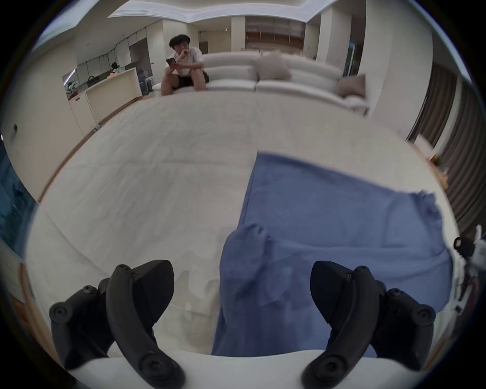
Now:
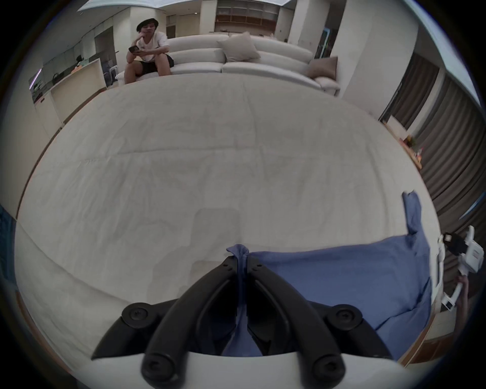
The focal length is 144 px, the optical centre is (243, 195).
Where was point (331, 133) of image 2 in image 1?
[363, 155]
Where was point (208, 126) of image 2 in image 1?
[252, 144]
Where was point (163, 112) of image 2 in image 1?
[207, 127]
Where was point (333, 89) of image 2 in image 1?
[362, 108]
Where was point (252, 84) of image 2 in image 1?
[288, 104]
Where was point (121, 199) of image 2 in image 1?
[166, 203]
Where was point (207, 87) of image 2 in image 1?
[246, 106]
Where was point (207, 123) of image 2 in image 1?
[250, 141]
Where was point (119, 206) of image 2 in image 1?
[164, 210]
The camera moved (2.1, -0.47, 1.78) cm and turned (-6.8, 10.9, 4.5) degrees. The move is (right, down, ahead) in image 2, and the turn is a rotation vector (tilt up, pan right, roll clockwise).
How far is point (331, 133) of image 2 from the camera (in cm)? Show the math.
Match in image 1: (363, 155)
Lens distortion: too large to triangulate
Depth by eye ~ 31.0 cm
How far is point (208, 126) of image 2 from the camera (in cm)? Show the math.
Match in image 1: (252, 144)
Lens distortion: too large to triangulate
Depth by eye ~ 24.8 cm
